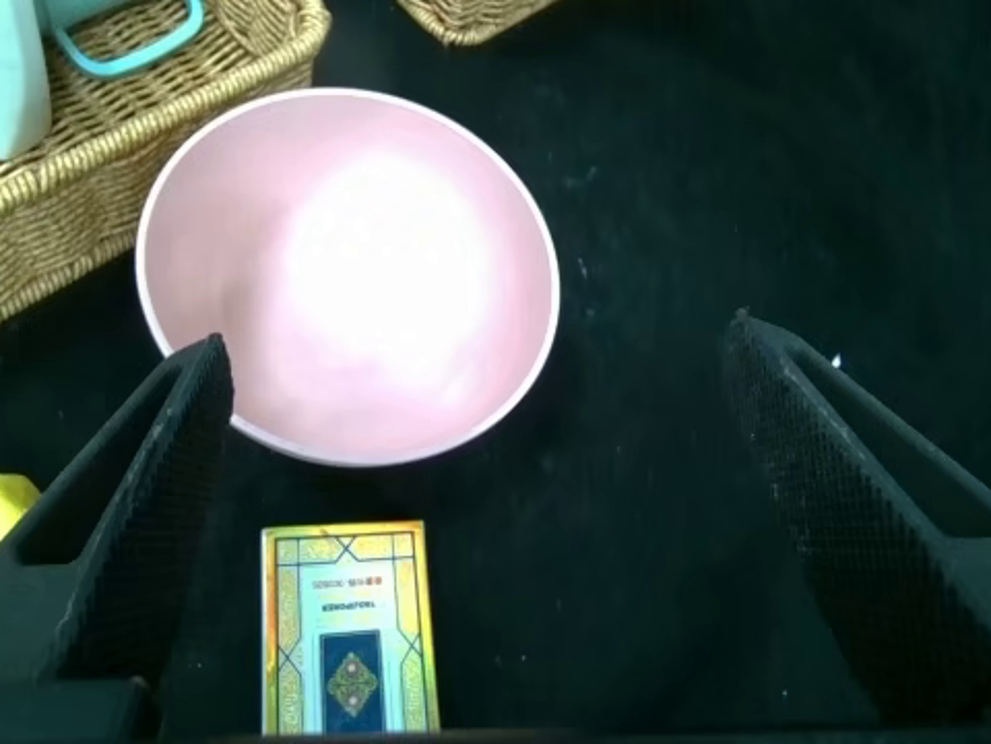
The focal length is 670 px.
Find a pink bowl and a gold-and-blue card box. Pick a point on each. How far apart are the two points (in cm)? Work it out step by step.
Pink bowl: at (345, 246), depth ≈ 29.8 cm
Gold-and-blue card box: at (345, 606), depth ≈ 24.0 cm
Gap across the image ≈ 14.0 cm
Depth gap = 29.8 − 24.0 = 5.8 cm
Total distance = √(gap across the image² + depth gap²) = √(14.0² + 5.8²) = 15.2 cm
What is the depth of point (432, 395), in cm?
27.5
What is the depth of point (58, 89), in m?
0.302
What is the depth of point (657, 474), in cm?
30.6
